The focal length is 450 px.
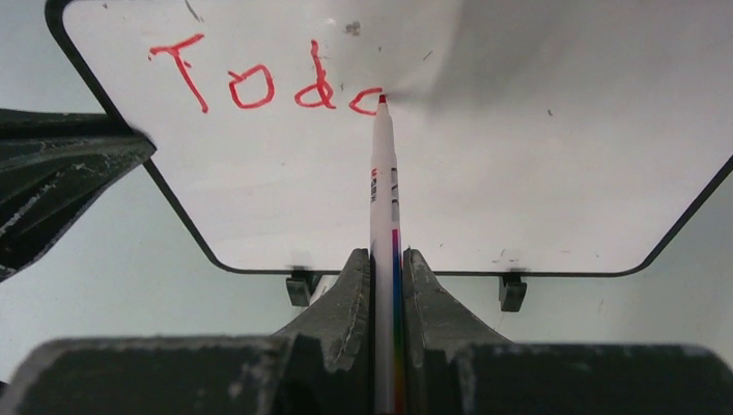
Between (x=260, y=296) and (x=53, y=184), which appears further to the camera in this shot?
(x=260, y=296)

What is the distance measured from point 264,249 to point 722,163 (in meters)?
0.27

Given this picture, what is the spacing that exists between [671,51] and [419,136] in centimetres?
10.5

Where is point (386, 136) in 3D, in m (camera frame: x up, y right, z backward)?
(0.027, 0.008, -0.171)

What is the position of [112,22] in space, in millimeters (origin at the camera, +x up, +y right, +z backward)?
(70, -96, -173)

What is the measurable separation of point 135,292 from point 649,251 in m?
0.37

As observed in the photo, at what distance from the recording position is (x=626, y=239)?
0.855 ft

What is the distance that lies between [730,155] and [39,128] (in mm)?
312

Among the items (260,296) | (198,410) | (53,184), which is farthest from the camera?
(260,296)

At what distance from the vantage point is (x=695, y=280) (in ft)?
1.03

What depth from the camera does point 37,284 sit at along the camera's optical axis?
36.7 centimetres

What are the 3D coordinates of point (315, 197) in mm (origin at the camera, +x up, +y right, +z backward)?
(6, -28, -254)

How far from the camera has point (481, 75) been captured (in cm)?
17.7

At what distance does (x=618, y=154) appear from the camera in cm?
20.6

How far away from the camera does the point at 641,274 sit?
31.7 cm

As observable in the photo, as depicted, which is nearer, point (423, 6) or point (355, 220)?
point (423, 6)

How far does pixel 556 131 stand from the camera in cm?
19.8

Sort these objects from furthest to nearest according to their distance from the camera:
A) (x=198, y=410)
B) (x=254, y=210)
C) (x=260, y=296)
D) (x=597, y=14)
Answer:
(x=260, y=296)
(x=254, y=210)
(x=597, y=14)
(x=198, y=410)

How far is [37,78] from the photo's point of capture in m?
0.36

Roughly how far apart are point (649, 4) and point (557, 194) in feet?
0.35

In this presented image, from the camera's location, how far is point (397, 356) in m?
0.10

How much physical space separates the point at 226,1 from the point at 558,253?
23.4cm
